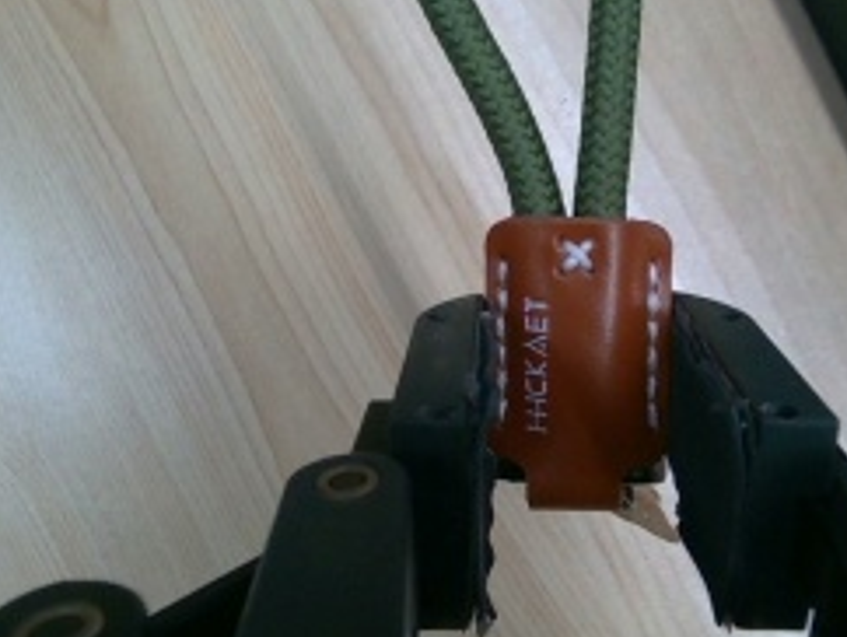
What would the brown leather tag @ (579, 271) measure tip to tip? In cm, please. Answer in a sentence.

Measured end to end, the brown leather tag @ (579, 271) is approximately 3.5 centimeters.

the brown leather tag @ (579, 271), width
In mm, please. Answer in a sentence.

The brown leather tag @ (579, 271) measures 20 millimeters across.

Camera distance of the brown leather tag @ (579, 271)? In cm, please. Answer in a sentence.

Measured from the camera, the brown leather tag @ (579, 271) is 8.9 centimeters away.

